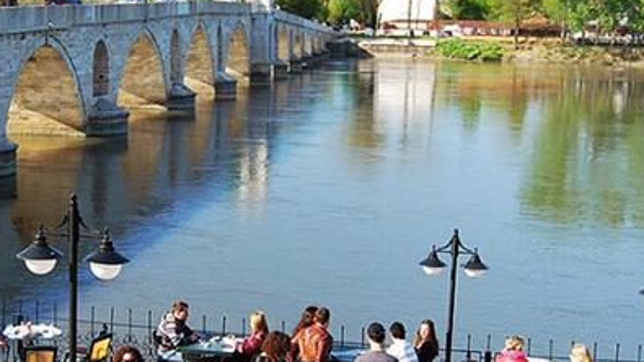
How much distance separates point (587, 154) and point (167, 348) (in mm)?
26551

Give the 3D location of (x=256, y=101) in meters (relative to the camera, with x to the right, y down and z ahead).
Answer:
(-2.79, -3.38, 53.65)

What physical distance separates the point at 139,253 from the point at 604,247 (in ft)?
27.2

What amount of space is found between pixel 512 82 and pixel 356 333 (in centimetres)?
4988

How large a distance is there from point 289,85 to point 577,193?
3520 cm

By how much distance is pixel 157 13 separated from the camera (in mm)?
45440

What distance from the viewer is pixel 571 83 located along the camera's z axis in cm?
6517

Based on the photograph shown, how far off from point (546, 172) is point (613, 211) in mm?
5938

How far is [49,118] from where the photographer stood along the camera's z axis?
37.6 metres

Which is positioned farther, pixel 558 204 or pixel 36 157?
pixel 36 157

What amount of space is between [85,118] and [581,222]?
17.6 m

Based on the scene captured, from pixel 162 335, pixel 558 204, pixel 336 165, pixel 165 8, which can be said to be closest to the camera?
pixel 162 335

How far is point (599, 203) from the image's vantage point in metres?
27.6

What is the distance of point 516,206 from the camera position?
2721 centimetres

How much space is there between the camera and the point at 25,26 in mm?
31355

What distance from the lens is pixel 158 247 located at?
21797 millimetres

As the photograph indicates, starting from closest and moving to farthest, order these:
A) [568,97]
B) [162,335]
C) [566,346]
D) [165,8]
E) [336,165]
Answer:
[162,335] < [566,346] < [336,165] < [165,8] < [568,97]

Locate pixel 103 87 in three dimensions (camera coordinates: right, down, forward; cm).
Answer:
(-688, -297, 3916)

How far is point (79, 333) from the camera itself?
51.6 feet

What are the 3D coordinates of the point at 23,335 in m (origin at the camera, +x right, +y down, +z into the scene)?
(-2.75, 1.42, 11.36)

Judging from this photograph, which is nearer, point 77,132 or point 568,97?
point 77,132

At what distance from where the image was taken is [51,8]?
109 feet
